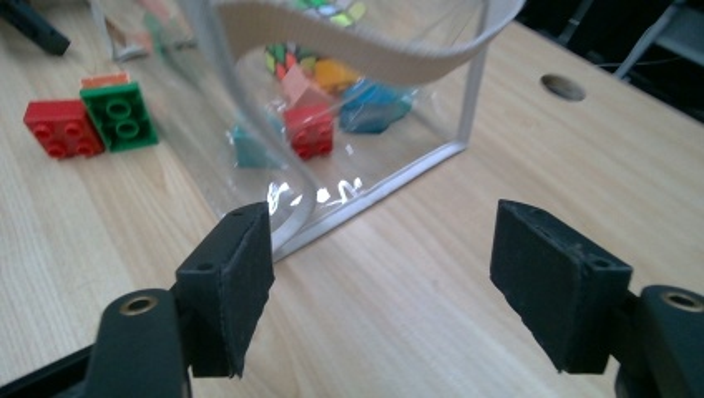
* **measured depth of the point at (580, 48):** 188 cm
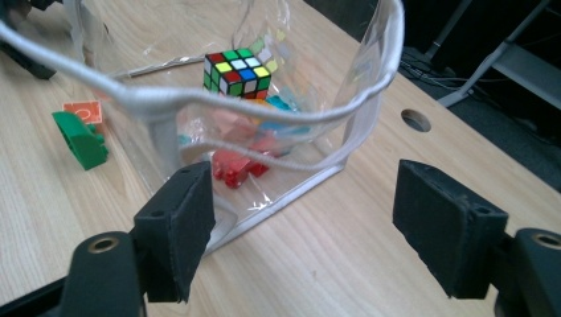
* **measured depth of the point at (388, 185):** 34 cm
